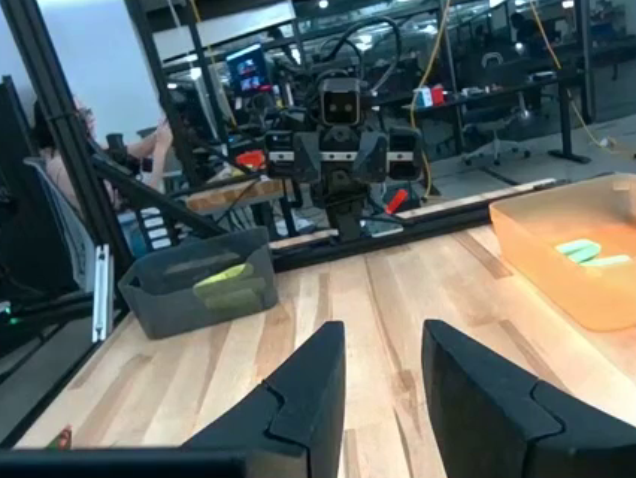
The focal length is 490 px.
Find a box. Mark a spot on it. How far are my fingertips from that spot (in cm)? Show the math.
Where the fingertips would meet: pixel (394, 351), depth ≈ 10.9 cm
Box: pixel (176, 305), depth ≈ 60.9 cm
Ahead = object depth - fingertip depth = 60.9 - 10.9 = 50.0 cm
Right of the fingertips ≈ -22.4 cm
Down from the fingertips ≈ 2.8 cm
Straight-line distance = sqrt(ahead^2 + right^2 + down^2) = sqrt(50.0^2 + (-22.4)^2 + 2.8^2) = 54.9 cm
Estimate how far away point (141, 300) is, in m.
0.60
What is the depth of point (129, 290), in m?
0.60
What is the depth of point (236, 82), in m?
3.44
